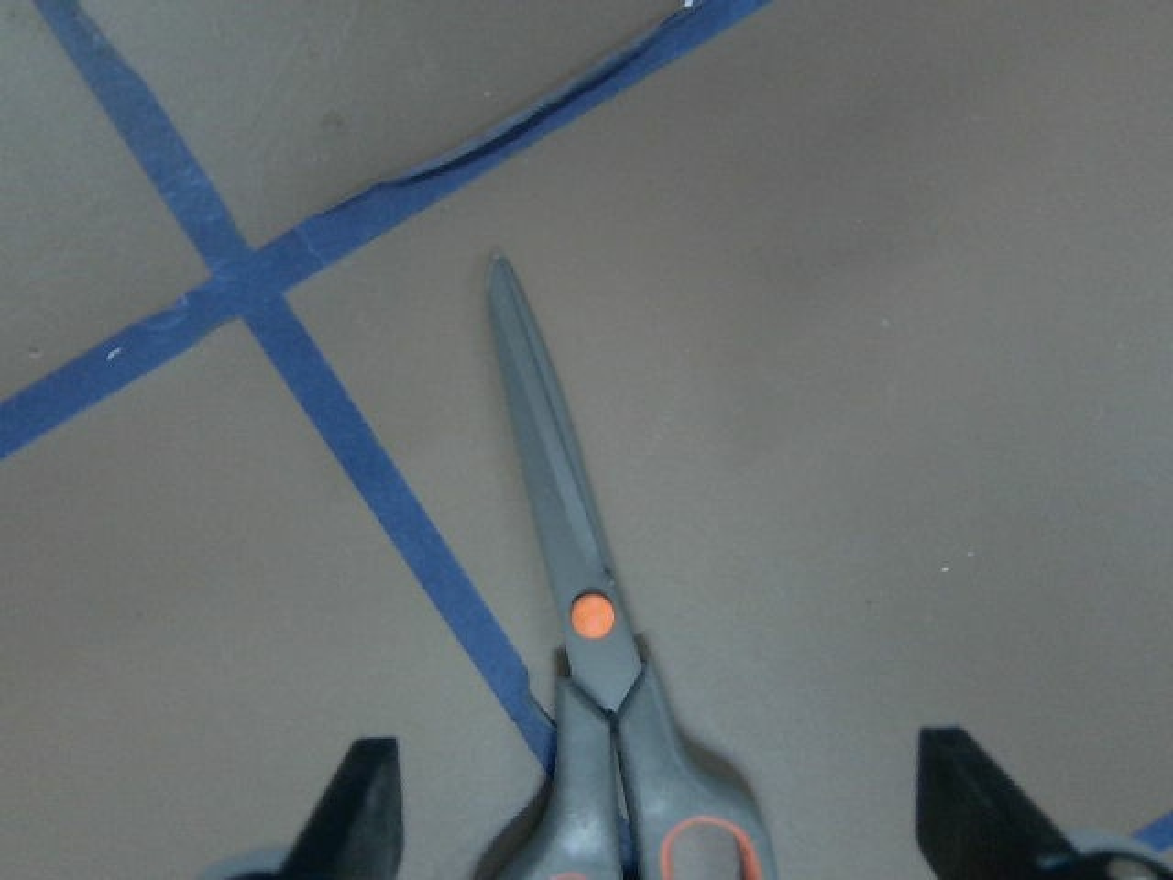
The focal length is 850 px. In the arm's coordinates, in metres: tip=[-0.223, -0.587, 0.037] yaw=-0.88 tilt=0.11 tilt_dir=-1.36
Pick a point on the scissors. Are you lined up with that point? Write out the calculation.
Scissors: at (613, 706)
Going straight down, the gripper lands at: (627, 670)
Offset right in the picture: about -0.003 m
Offset up in the picture: about -0.009 m
Picture right, in the arm's axes = (cos(yaw), sin(yaw)) = (cos(-0.88), sin(-0.88)) = (0.637, -0.771)
Picture up, in the arm's axes = (-sin(yaw), cos(yaw)) = (0.771, 0.637)
Move = offset right * picture right + offset up * picture up = -0.003 * (0.637, -0.771) + (-0.009) * (0.771, 0.637) = (-0.009, -0.003) m
New position = tip + move = (-0.223, -0.587) + (-0.009, -0.003) = (-0.232, -0.590) m
Length of the move = sqrt((-0.009)^2 + (-0.003)^2) = 0.009 m
Lined up (within 0.02 m)? 0.009 < 0.02, so yes
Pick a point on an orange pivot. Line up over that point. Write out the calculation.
Orange pivot: at (592, 613)
Going straight down, the gripper lands at: (627, 670)
Offset right in the picture: about -0.007 m
Offset up in the picture: about 0.014 m
Picture right, in the arm's axes = (cos(yaw), sin(yaw)) = (cos(-0.88), sin(-0.88)) = (0.637, -0.771)
Picture up, in the arm's axes = (-sin(yaw), cos(yaw)) = (0.771, 0.637)
Move = offset right * picture right + offset up * picture up = -0.007 * (0.637, -0.771) + 0.014 * (0.771, 0.637) = (0.006, 0.014) m
New position = tip + move = (-0.223, -0.587) + (0.006, 0.014) = (-0.217, -0.573) m
Length of the move = sqrt(0.006^2 + 0.014^2) = 0.015 m
Lined up before moving (within 0.02 m)? 0.015 < 0.02, so yes
